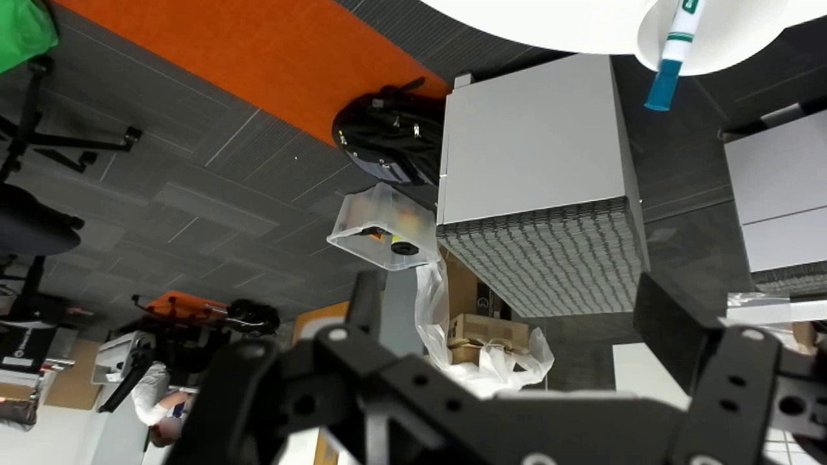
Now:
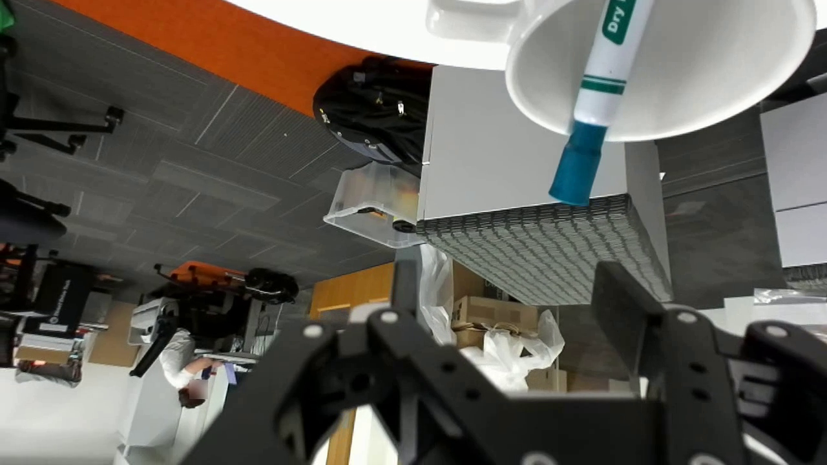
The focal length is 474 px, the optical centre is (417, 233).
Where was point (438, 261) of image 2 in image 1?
[433, 282]
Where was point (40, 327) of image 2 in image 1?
[4, 360]
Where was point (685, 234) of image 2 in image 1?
[658, 260]
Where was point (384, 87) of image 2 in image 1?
[401, 112]
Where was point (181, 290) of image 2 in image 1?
[156, 324]
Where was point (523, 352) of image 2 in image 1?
[516, 368]
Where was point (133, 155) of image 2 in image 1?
[139, 177]
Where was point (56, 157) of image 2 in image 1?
[59, 178]
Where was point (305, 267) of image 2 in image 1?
[290, 297]
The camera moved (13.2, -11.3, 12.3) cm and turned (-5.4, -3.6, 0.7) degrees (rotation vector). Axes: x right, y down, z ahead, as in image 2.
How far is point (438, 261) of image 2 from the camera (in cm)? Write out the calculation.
Match in image 1: (433, 282)
Lens distortion: small
Corrected for the turn = (433, 282) rotated by (5.4, 3.6, -0.7) degrees = (463, 237)
Shift in x = 463 − 438 = 25 px
Pixels from centre = 463 − 417 = 46 px
Depth = (focal length × move right − pixels from centre × move ahead) / shift = (474 × 13.2 − 46 × 12.3) / 25 = (6256.8 − 565.8) / 25 = 5691 / 25 = 227.6 cm
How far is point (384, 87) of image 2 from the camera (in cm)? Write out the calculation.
Match in image 1: (401, 112)
Lens distortion: small
Corrected for the turn = (401, 112) rotated by (5.4, 3.6, -0.7) degrees = (429, 63)
Shift in x = 429 − 384 = 45 px
Pixels from centre = 429 − 417 = 12 px
Depth = (focal length × move right − pixels from centre × move ahead) / shift = (474 × 13.2 − 12 × 12.3) / 45 = (6256.8 − 147.6) / 45 = 6109.2 / 45 = 135.8 cm
